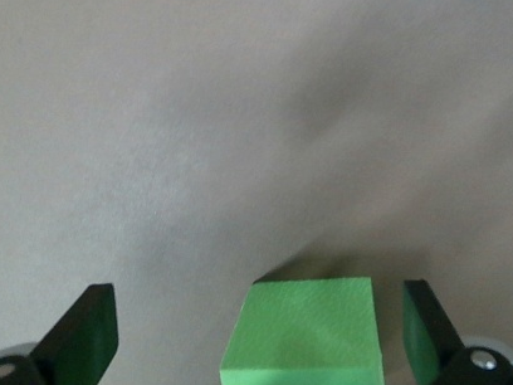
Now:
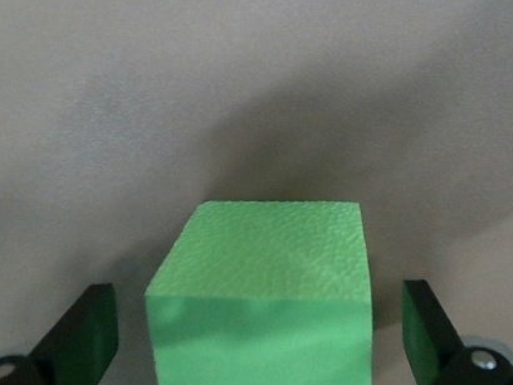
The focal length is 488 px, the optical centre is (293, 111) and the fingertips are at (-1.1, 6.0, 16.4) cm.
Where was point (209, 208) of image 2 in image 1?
[257, 289]
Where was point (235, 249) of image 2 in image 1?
[278, 328]
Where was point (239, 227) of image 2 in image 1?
[280, 306]
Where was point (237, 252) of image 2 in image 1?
[279, 330]
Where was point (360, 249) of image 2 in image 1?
[369, 323]
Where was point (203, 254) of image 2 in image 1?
[256, 333]
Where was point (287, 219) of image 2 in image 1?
[315, 297]
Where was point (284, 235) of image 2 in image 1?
[313, 313]
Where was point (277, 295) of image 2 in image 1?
[308, 367]
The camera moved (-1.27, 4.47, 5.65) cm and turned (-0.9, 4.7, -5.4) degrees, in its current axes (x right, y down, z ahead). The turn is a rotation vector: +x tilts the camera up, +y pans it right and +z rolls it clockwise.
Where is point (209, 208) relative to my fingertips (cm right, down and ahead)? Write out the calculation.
Same point in image 1: (257, 289)
Lens distortion: small
Corrected for the turn = (257, 289) rotated by (0.9, -4.7, 5.4) degrees = (200, 276)
Shift in y = 276 - 208 = 68 px
Pixels from centre = 276 - 111 = 165 px
Depth = (focal length * move down - pixels from centre * move ahead) / shift = (488 * 4.47 - 165 * 5.65) / 68 = (2181.36 - 932.25) / 68 = 1249.11 / 68 = 18.4 cm
Right of the camera = (x - centre x) * depth / focal length = (209 - 293) * 18.4 / 488 = -3.2 cm
Down from the camera = (y - centre y) * depth / focal length = (208 - 111) * 18.4 / 488 = 3.7 cm
Offset = (right, down, depth) - fingertips = (-3.2, 3.7, 18.4) - (-1.1, 6.0, 16.4) = (-2.1, -2.3, 2.0) cm
Between the fingers? no
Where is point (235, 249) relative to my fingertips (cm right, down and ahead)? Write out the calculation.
Same point in image 1: (278, 328)
Lens distortion: small
Corrected for the turn = (278, 328) rotated by (0.9, -4.7, 5.4) degrees = (218, 316)
Shift in y = 316 - 249 = 67 px
Pixels from centre = 316 - 111 = 205 px
Depth = (focal length * move down - pixels from centre * move ahead) / shift = (488 * 4.47 - 205 * 5.65) / 67 = (2181.36 - 1158.25) / 67 = 1023.11 / 67 = 15.3 cm
Right of the camera = (x - centre x) * depth / focal length = (235 - 293) * 15.3 / 488 = -1.8 cm
Down from the camera = (y - centre y) * depth / focal length = (249 - 111) * 15.3 / 488 = 4.3 cm
Offset = (right, down, depth) - fingertips = (-1.8, 4.3, 15.3) - (-1.1, 6.0, 16.4) = (-0.7, -1.7, -1.1) cm
Between the fingers? maybe
